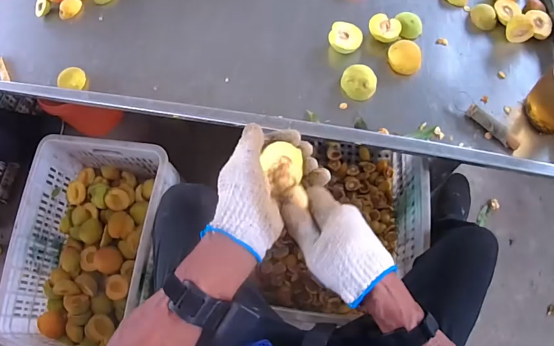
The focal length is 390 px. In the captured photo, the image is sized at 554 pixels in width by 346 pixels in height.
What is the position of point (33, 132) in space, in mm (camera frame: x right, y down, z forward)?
(-847, -132, 1180)

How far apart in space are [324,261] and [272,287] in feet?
1.753

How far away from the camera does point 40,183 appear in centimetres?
84.2

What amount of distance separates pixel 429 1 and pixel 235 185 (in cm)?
62.1

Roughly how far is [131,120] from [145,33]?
0.425 m

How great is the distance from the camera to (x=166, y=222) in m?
0.565

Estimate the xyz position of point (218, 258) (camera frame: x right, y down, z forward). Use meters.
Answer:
(-0.058, 0.086, 0.386)

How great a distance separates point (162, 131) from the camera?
1.124 metres

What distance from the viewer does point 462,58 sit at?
2.230 feet

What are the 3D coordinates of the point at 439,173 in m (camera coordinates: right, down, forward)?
(0.328, 0.004, 0.745)

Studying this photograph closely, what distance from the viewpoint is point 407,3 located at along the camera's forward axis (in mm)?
728

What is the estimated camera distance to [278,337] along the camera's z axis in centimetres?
51.7

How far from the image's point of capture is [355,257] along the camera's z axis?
0.380 meters

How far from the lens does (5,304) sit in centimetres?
73.7

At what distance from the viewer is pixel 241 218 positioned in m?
0.386
